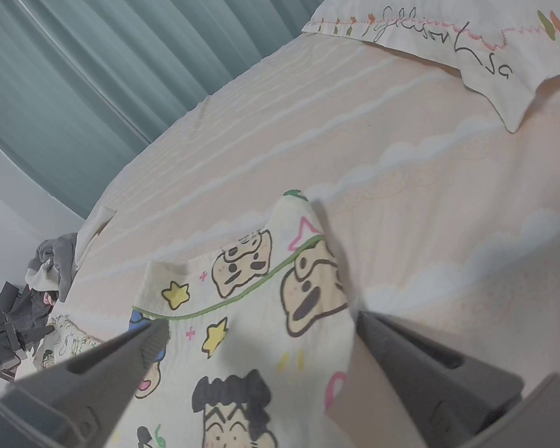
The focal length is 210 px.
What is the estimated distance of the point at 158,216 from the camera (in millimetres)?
262

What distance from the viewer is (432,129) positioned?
11.2 cm

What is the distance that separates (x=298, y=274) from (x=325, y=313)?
0.079 ft

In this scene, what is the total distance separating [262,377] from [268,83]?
47.0 cm

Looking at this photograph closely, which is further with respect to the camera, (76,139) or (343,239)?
(76,139)

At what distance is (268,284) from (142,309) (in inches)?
3.11

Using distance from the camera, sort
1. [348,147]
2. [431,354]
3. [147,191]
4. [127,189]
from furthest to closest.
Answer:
[127,189] > [147,191] > [348,147] > [431,354]

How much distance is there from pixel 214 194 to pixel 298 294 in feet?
0.501

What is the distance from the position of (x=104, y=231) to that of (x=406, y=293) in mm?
605

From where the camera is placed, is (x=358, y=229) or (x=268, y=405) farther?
(x=358, y=229)

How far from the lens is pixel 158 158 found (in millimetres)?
556

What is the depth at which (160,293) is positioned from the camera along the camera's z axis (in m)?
0.122

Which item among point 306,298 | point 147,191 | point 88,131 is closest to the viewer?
point 306,298

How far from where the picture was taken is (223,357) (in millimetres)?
95

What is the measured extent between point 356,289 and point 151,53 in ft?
4.785

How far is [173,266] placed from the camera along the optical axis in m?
0.148

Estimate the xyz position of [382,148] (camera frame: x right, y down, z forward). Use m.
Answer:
(0.068, -0.048, 0.126)

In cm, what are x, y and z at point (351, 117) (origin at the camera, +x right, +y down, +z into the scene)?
(6.2, -8.9, 16.3)

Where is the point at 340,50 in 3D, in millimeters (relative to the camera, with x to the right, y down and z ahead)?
(109, -286, 282)

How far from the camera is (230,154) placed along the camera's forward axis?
25.2 cm

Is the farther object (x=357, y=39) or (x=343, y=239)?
(x=357, y=39)

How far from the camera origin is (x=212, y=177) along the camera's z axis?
24.0cm

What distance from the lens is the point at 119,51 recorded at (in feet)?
2.559
